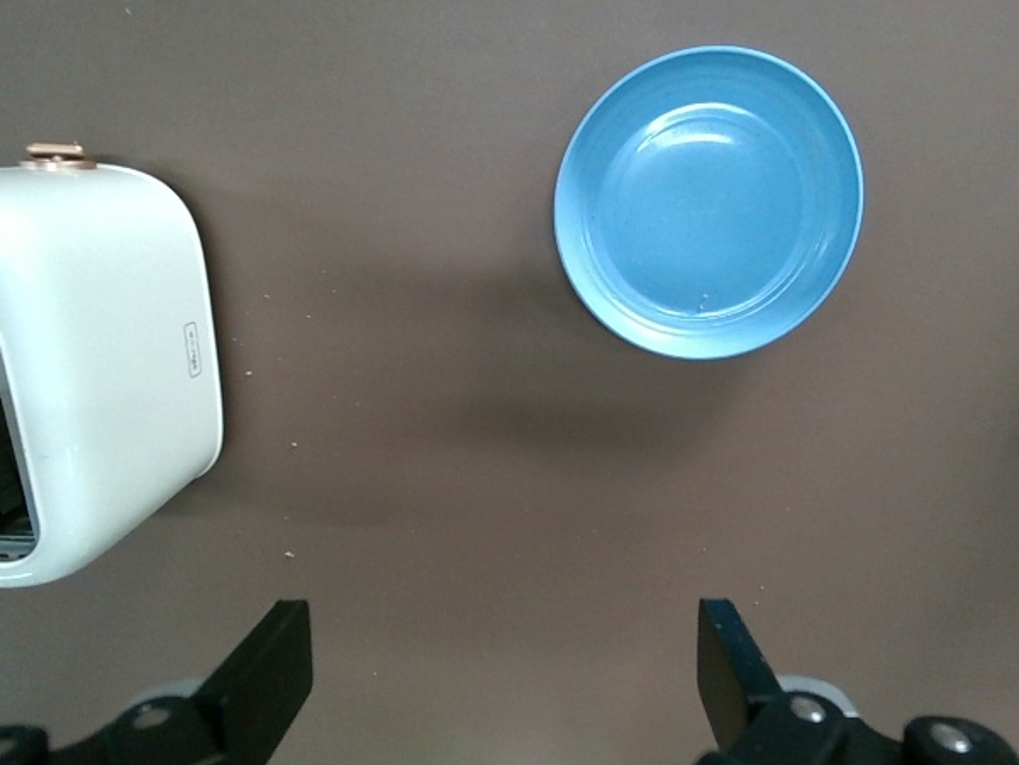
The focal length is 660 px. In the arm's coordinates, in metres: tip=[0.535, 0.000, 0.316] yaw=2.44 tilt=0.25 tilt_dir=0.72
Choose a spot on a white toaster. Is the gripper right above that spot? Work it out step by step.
White toaster: pixel (111, 396)
Going straight down, the gripper lands at: (550, 300)
Error right in the picture ≈ -0.244 m
Error up in the picture ≈ -0.020 m
Picture right, in the arm's axes = (cos(yaw), sin(yaw)) = (cos(2.44), sin(2.44)) = (-0.764, 0.645)
Picture up, in the arm's axes = (-sin(yaw), cos(yaw)) = (-0.645, -0.764)
Move = error right · picture right + error up · picture up = -0.244 · (-0.764, 0.645) + (-0.020) · (-0.645, -0.764) = (0.199, -0.142) m
New position = tip + move = (0.535, 0.000) + (0.199, -0.142) = (0.734, -0.142) m
Length of the move = √(0.199² + (-0.142)²) = 0.244 m
Lined up (within 0.02 m)? 0.244 ≥ 0.02, so no
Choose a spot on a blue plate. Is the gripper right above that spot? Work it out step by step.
Blue plate: pixel (709, 192)
Going straight down, the gripper lands at: (550, 300)
Error right in the picture ≈ 0.108 m
Error up in the picture ≈ 0.074 m
Picture right, in the arm's axes = (cos(yaw), sin(yaw)) = (cos(2.44), sin(2.44)) = (-0.764, 0.645)
Picture up, in the arm's axes = (-sin(yaw), cos(yaw)) = (-0.645, -0.764)
Move = error right · picture right + error up · picture up = 0.108 · (-0.764, 0.645) + 0.074 · (-0.645, -0.764) = (-0.130, 0.013) m
New position = tip + move = (0.535, 0.000) + (-0.130, 0.013) = (0.405, 0.013) m
Length of the move = √((-0.130)² + 0.013²) = 0.131 m
Lined up (within 0.02 m)? 0.131 ≥ 0.02, so no
